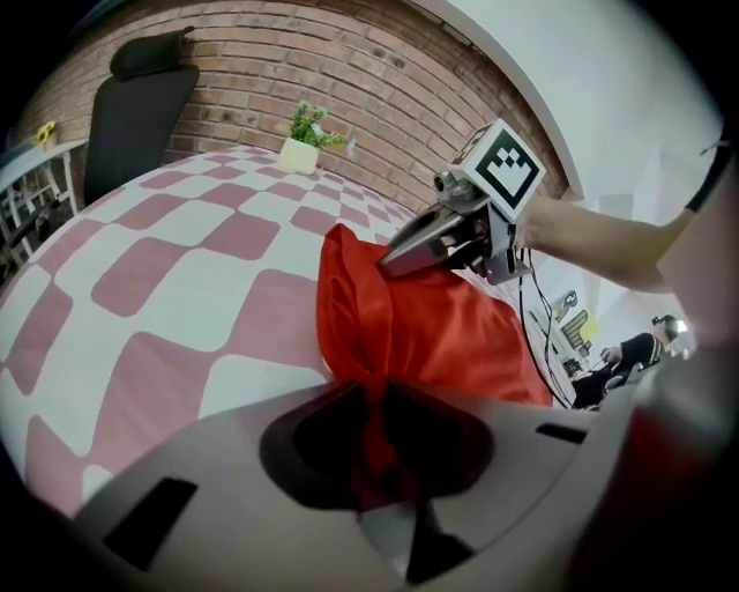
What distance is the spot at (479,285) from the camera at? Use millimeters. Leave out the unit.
440
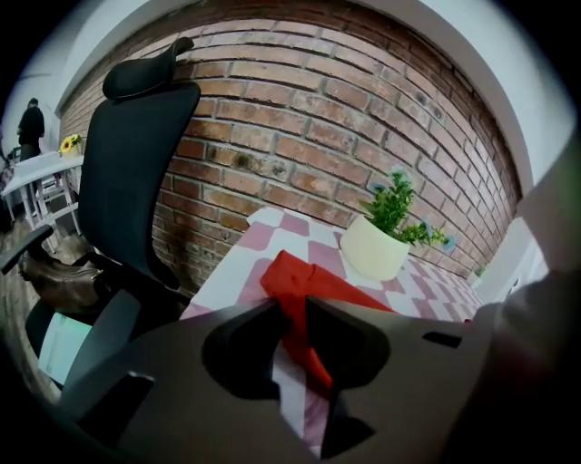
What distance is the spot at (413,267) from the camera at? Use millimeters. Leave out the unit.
309
